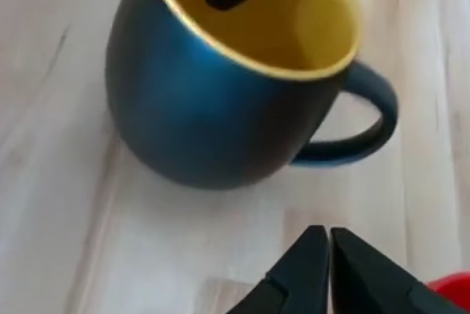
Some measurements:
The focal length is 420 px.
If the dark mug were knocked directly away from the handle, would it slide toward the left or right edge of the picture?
left

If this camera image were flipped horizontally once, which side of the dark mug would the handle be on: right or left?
left

